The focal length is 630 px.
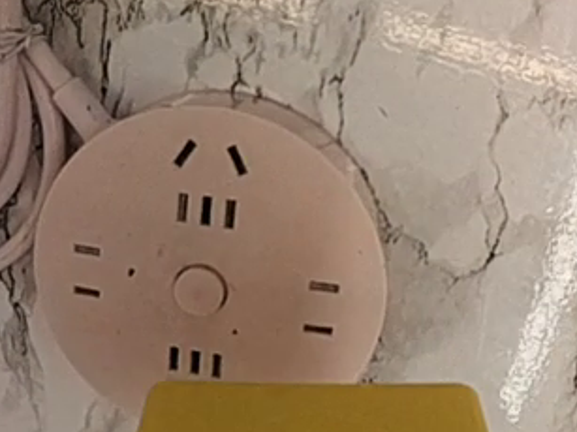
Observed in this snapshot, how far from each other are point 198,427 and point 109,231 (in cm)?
8.4

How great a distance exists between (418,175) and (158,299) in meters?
0.083

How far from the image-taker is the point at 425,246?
0.626 ft

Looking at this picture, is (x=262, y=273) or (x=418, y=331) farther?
(x=418, y=331)

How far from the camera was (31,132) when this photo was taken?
184mm

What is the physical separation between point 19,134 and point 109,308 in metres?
0.060

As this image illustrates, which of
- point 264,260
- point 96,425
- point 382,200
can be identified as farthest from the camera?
point 96,425

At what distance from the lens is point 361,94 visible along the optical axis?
180mm

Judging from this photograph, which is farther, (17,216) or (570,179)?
(17,216)

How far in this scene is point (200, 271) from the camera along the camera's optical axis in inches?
6.60

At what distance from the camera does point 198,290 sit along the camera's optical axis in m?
0.169

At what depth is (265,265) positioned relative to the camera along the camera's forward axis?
0.544 feet

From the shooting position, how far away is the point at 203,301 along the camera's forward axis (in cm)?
17.0

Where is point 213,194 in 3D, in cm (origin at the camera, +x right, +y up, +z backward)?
(-1.9, 0.6, -16.2)

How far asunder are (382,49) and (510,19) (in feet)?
0.127

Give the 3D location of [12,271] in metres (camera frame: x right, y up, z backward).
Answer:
(-0.097, -0.020, -0.208)

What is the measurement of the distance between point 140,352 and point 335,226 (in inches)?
2.66

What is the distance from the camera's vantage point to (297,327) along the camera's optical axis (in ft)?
0.558

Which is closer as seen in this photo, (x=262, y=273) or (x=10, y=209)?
(x=262, y=273)

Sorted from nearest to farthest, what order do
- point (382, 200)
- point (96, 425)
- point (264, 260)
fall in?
1. point (264, 260)
2. point (382, 200)
3. point (96, 425)

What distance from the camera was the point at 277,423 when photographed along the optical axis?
9.8 cm

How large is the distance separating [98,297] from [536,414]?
151 millimetres

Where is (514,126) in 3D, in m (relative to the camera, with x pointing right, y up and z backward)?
(0.066, 0.026, -0.178)
